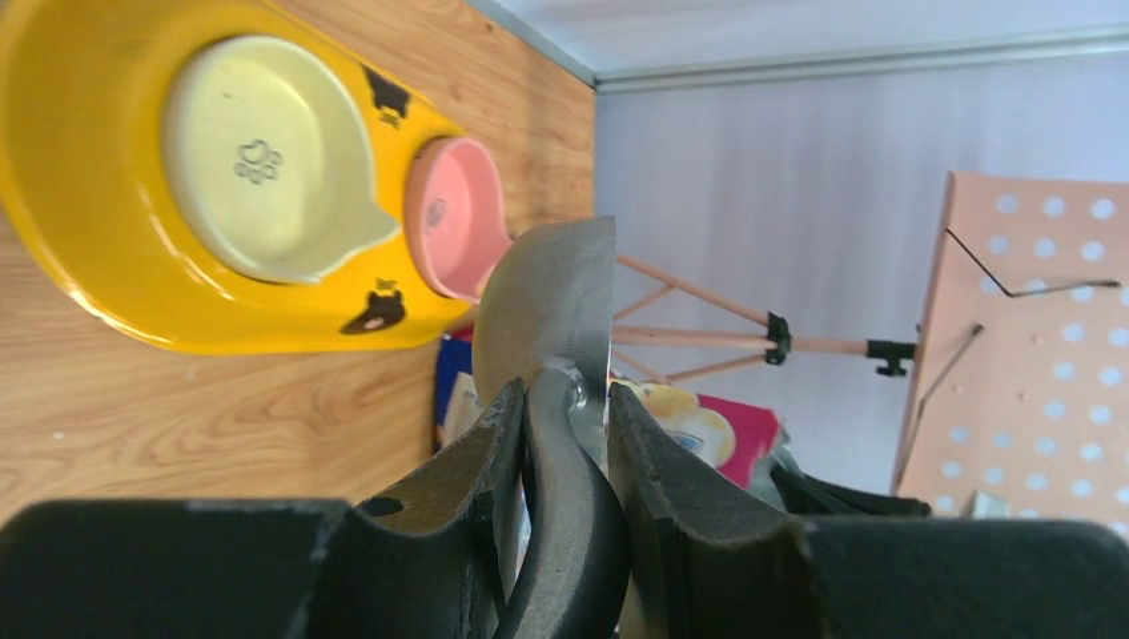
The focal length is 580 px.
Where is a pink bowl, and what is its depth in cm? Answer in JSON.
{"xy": [459, 242], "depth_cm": 51.2}
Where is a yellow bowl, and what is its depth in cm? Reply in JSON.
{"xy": [96, 56], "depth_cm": 23.8}
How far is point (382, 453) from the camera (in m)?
0.471
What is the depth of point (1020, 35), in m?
0.745
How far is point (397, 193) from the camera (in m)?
0.403
